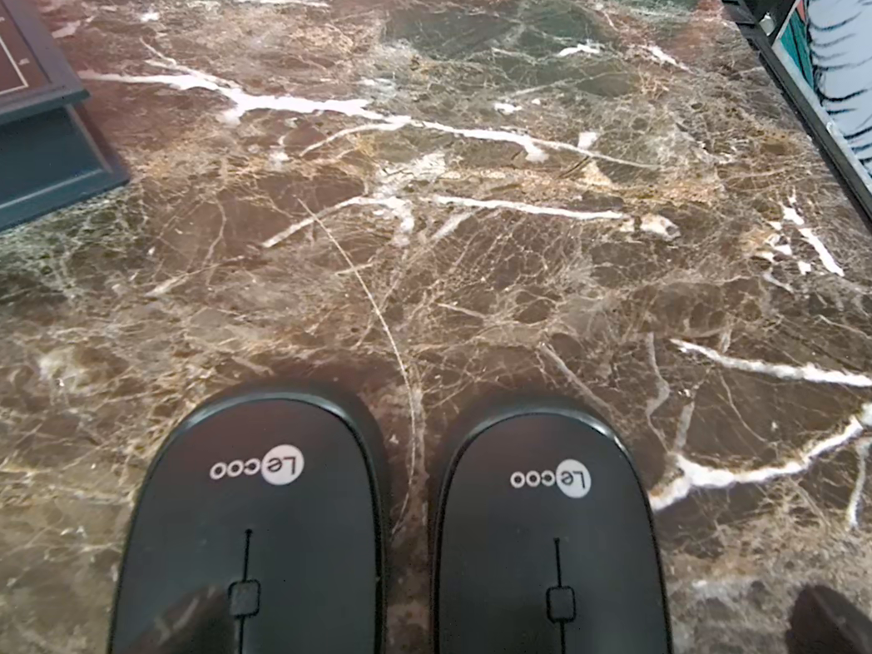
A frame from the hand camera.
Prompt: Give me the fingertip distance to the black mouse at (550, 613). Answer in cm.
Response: approximately 3 cm

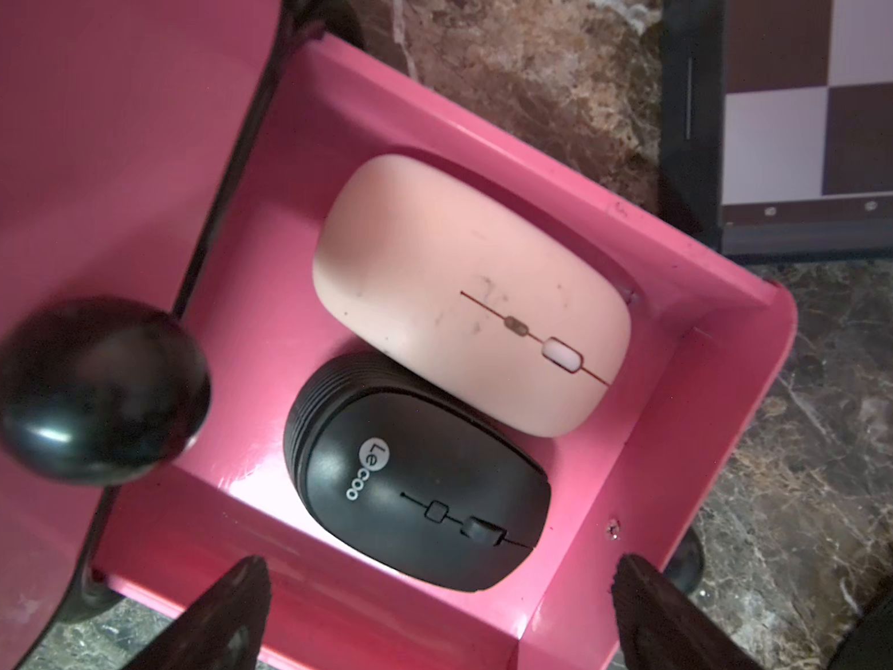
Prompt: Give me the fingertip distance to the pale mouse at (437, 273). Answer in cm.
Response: approximately 8 cm

